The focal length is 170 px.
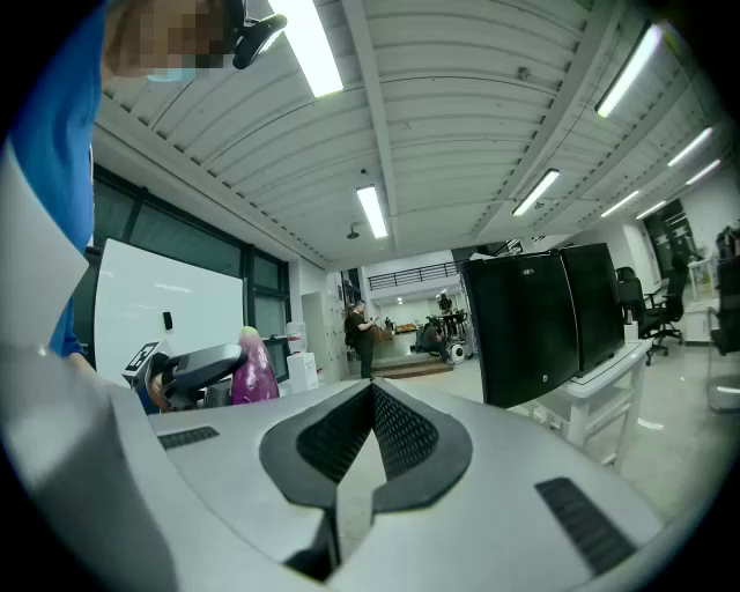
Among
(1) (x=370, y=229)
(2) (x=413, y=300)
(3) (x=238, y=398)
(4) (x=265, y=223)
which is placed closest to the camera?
(3) (x=238, y=398)

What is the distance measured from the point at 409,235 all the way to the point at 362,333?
2.294 m

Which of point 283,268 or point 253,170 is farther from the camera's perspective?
point 283,268

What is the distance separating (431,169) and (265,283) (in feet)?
10.671

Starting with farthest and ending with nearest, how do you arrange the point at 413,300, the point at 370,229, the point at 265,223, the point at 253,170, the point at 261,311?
the point at 413,300, the point at 370,229, the point at 261,311, the point at 265,223, the point at 253,170

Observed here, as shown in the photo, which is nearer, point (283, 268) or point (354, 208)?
point (354, 208)

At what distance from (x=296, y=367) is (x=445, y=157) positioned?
284.3 centimetres

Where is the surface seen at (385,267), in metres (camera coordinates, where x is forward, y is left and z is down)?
(4.563, -0.333, -0.673)

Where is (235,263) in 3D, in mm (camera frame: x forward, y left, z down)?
(2451, 2280, -501)

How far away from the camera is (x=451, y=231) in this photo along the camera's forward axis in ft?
12.008

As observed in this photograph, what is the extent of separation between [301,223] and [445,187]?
234.6 centimetres

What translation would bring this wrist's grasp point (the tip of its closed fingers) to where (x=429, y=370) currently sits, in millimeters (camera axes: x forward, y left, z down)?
(3017, -1093, 1434)

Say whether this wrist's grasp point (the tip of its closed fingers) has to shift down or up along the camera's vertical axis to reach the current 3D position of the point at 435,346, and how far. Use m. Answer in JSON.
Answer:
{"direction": "down", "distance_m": 1.073}

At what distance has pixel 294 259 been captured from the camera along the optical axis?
336.0 centimetres

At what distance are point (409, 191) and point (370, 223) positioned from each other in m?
0.757

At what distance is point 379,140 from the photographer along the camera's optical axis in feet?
4.547

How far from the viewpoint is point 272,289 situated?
9.873 ft

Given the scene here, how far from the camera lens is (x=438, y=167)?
6.222 ft

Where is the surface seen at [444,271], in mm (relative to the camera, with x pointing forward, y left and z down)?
(4405, -1883, -582)

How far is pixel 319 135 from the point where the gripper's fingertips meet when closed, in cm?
205.7

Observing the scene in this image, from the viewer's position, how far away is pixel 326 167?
1.718 m

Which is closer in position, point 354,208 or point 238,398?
point 238,398

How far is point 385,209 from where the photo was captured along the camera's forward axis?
270.8 centimetres

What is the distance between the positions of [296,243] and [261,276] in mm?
891

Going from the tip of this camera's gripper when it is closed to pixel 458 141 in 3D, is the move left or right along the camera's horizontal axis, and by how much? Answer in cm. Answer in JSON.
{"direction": "right", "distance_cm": 97.8}

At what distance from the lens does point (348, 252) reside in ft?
13.354

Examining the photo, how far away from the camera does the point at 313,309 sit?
3.091 meters
